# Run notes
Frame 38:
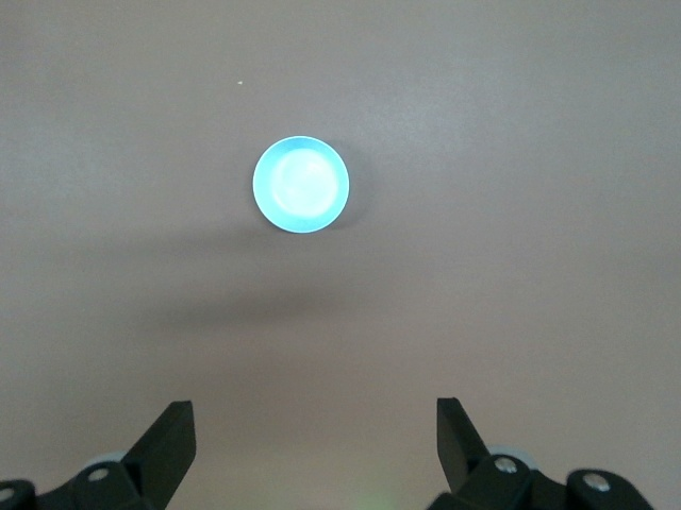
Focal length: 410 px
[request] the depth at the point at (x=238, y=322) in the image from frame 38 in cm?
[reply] 60
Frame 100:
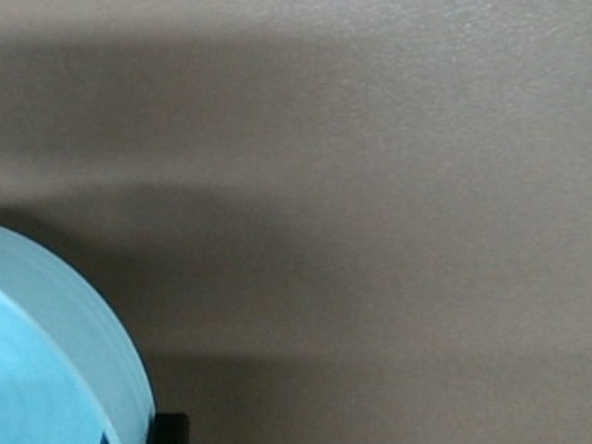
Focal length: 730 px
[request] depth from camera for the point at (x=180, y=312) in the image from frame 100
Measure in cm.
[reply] 19
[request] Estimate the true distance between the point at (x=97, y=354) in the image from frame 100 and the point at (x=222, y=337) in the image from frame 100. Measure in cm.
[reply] 5
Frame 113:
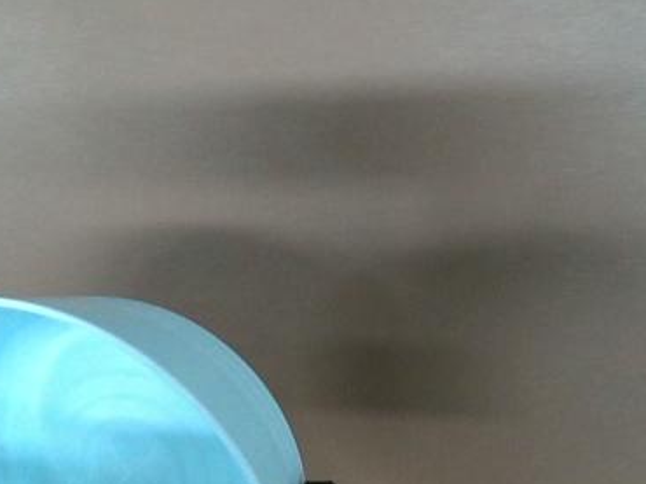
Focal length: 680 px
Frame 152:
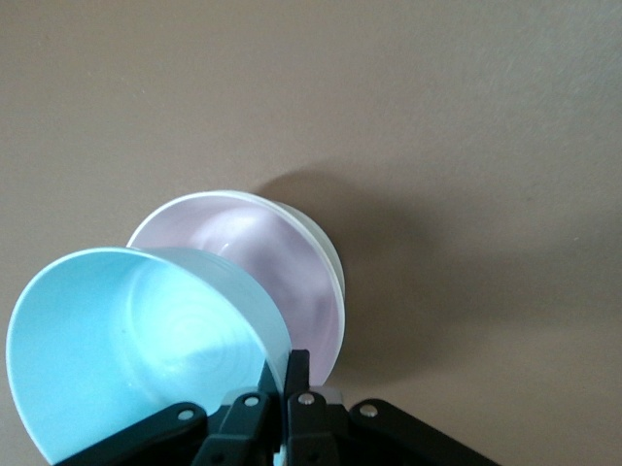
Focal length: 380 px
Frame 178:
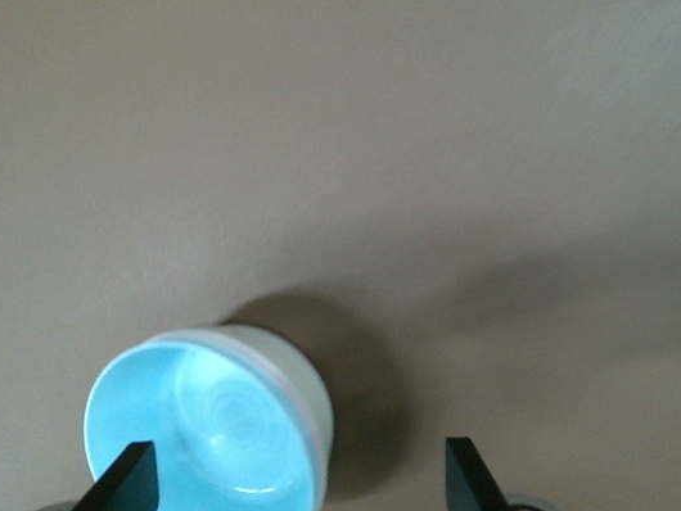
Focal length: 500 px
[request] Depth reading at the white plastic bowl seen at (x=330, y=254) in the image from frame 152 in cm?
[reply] 21
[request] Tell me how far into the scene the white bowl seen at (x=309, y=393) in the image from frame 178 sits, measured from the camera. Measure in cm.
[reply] 23
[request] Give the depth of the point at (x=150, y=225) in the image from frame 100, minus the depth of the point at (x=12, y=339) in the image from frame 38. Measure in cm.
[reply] -42
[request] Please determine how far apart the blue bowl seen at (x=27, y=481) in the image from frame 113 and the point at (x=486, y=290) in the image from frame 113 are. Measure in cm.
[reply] 16
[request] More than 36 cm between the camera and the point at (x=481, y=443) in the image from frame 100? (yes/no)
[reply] no
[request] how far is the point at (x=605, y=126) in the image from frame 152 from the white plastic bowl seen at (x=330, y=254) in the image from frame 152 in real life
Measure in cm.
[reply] 14
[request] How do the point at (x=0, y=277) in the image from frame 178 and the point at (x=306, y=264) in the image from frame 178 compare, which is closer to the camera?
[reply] point at (x=306, y=264) in the image from frame 178
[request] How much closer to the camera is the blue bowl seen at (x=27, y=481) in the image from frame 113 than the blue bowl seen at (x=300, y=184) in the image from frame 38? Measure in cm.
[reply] 37
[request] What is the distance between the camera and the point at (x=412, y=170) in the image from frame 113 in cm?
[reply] 23
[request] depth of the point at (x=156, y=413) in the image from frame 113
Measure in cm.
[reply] 18
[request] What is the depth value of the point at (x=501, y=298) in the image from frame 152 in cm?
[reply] 19
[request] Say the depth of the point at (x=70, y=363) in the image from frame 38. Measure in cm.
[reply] 60
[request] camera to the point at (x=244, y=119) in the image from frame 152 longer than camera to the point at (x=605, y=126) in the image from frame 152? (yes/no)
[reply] yes
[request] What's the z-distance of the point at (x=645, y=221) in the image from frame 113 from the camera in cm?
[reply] 22
